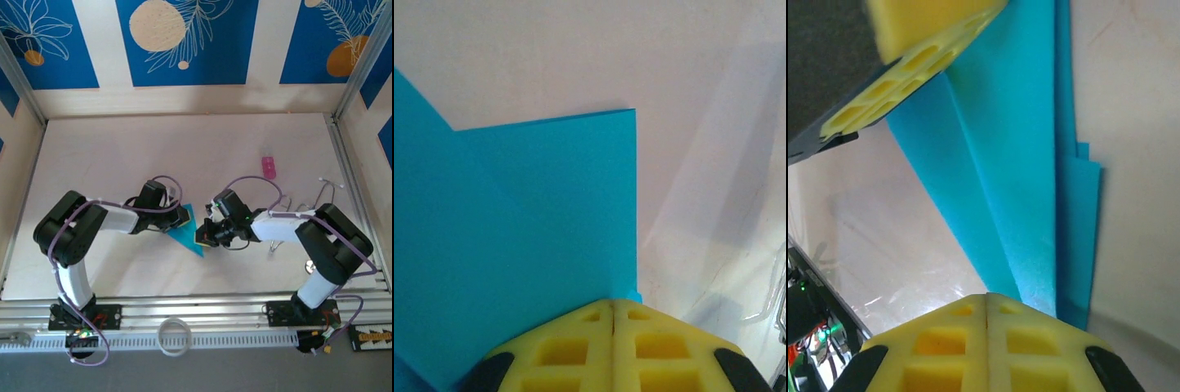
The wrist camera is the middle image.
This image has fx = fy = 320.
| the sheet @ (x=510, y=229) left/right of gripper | left |
